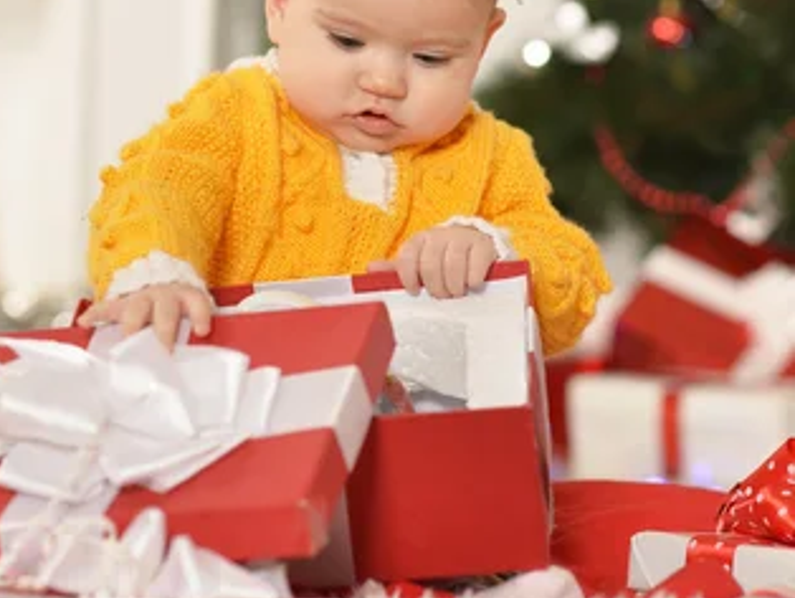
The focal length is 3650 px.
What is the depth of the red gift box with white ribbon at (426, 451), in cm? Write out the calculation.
Edge pixels: (389, 277), (389, 586)
Physical size ≈ 13.5 cm
Size in the image = 586 - 277 = 309 px
Depth = focal length · physical size / size in the image = 3650 · 13.5 / 309 = 159.5 cm
